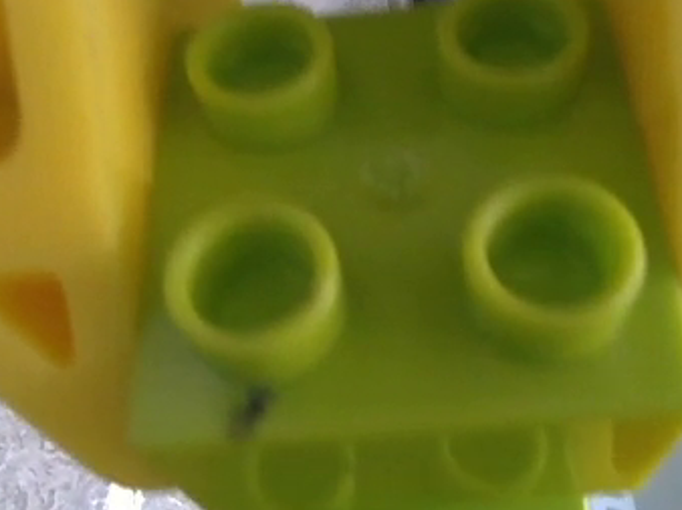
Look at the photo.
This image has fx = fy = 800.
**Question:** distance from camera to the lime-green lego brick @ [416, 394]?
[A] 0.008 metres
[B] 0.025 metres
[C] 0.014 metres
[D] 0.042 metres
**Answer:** [D] 0.042 metres

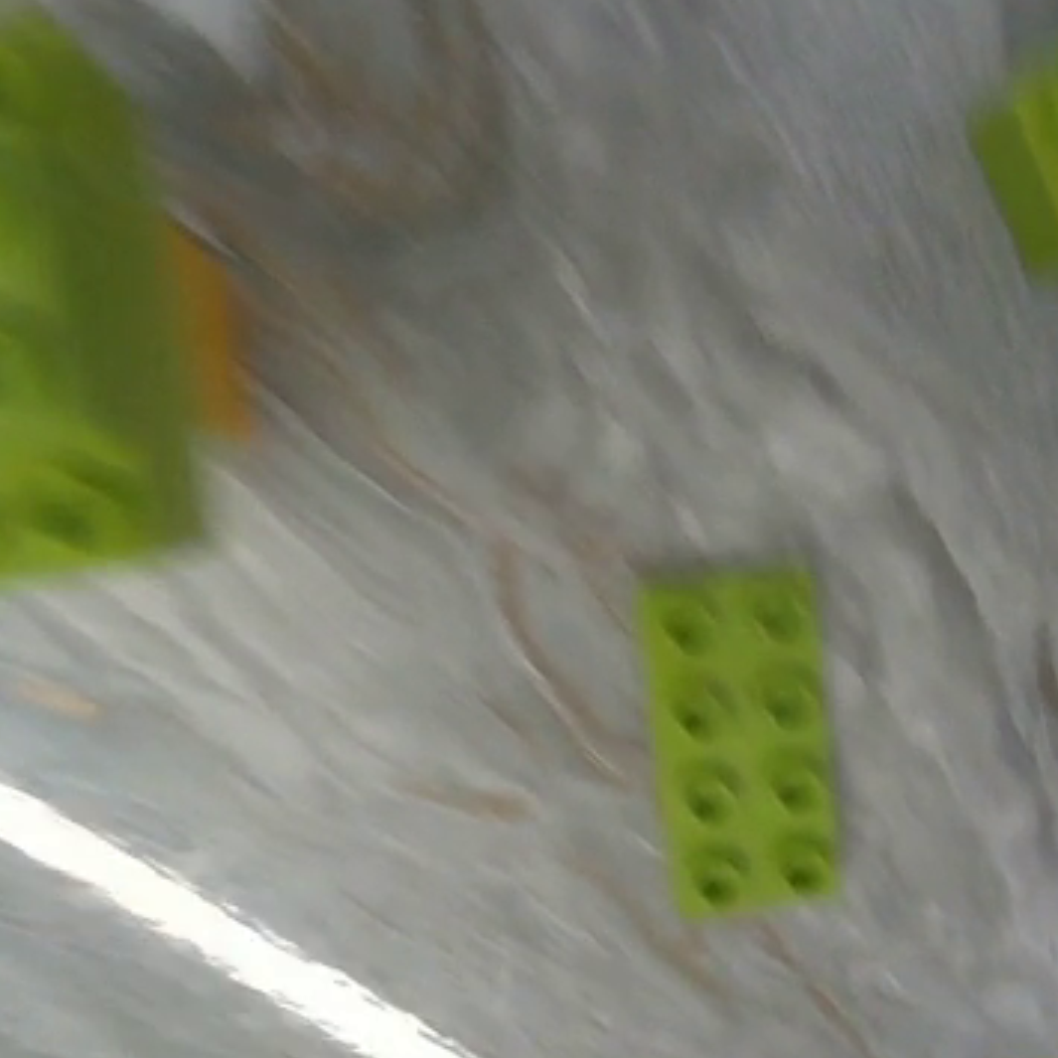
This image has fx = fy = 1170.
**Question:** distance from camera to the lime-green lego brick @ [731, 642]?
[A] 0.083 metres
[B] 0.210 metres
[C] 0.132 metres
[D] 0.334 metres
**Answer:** [B] 0.210 metres

